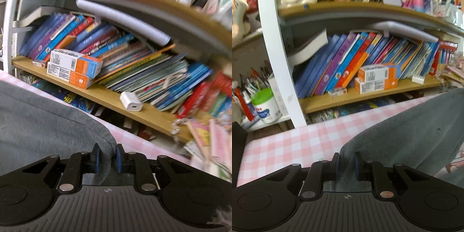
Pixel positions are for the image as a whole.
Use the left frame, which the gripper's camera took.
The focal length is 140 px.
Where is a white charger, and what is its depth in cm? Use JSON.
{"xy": [130, 102], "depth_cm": 33.0}
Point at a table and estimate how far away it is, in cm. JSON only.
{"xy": [136, 140], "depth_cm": 32.7}
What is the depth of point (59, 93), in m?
0.468
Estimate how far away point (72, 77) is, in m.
0.364
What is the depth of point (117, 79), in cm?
38.2
